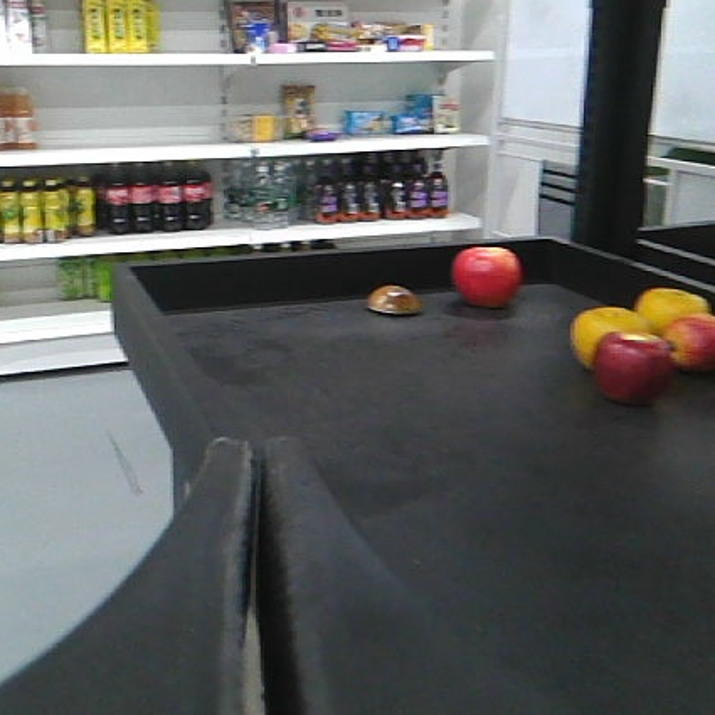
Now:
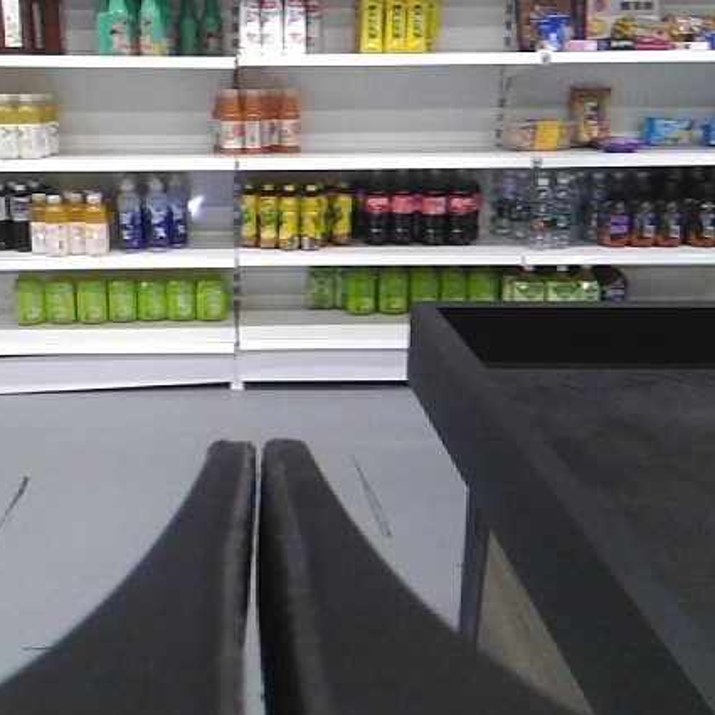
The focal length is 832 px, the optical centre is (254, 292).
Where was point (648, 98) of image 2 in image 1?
[346, 94]
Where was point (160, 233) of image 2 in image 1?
out of view
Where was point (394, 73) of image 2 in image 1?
[121, 72]
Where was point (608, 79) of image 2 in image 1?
[312, 78]
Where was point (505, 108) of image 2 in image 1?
[227, 104]
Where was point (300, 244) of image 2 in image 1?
[45, 237]
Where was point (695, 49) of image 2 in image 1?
[376, 51]
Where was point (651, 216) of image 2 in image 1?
[354, 195]
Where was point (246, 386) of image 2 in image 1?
[1, 379]
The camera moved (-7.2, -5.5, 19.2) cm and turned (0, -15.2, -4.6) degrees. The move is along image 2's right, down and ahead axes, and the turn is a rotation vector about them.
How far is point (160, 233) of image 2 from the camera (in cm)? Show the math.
In image 1: out of view, so can't triangulate
Estimated depth ≈ 262.1 cm
